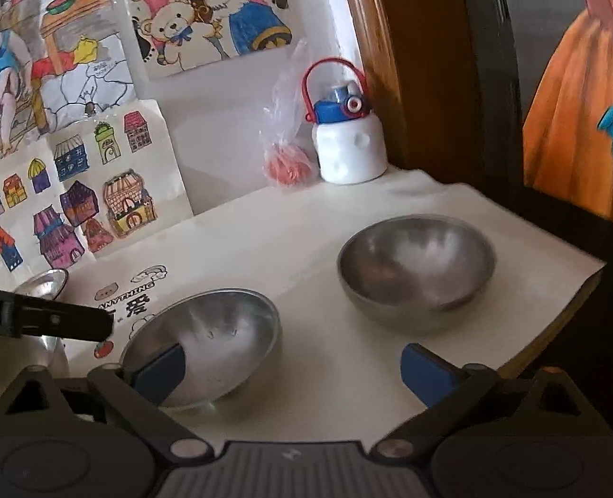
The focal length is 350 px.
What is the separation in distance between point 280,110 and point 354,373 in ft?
1.307

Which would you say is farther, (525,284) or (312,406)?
(525,284)

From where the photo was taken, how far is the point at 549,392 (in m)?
0.068

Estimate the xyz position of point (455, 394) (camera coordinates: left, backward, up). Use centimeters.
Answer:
(-3.5, -7.2, -3.4)

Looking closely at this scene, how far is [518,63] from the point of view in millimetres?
480

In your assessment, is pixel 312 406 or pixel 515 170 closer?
pixel 312 406

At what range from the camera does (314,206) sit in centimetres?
50.5

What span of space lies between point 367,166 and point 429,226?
0.246 metres

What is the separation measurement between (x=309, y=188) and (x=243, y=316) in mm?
337

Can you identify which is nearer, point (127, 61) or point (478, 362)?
point (478, 362)

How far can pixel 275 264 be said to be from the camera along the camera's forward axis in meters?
0.398

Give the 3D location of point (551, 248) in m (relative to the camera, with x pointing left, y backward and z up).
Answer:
(-0.253, -0.300, 0.003)

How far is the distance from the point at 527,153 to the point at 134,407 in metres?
0.715

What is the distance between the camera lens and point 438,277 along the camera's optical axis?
10.90 inches

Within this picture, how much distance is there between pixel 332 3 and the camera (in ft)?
1.728

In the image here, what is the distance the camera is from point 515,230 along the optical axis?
34.1cm

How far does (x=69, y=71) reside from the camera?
0.397m

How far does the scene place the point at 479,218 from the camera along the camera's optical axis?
375 millimetres

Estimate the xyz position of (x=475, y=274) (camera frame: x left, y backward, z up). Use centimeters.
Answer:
(-12.8, -24.5, -1.9)

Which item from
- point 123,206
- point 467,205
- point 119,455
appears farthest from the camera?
point 123,206

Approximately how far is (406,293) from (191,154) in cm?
42.6

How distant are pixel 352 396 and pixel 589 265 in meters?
0.267

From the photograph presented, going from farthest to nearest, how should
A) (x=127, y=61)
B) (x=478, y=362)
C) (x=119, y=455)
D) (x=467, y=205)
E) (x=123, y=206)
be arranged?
(x=123, y=206) → (x=127, y=61) → (x=467, y=205) → (x=478, y=362) → (x=119, y=455)
